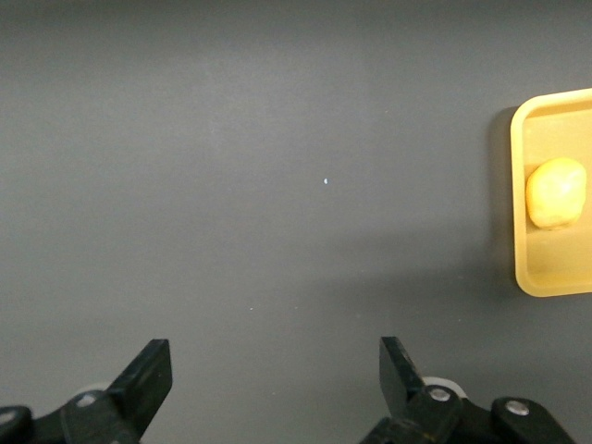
offset to the yellow potato, gripper frame	Right: 0.32 m; up: 0.09 m; forward: 0.28 m.
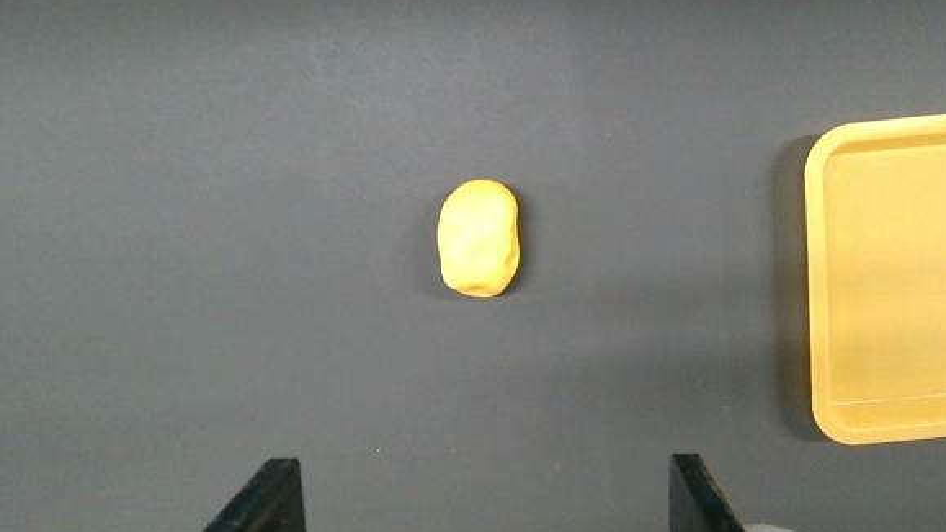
offset to the yellow potato, gripper frame	Left: 0.03 m; up: 0.05 m; forward: 0.32 m.
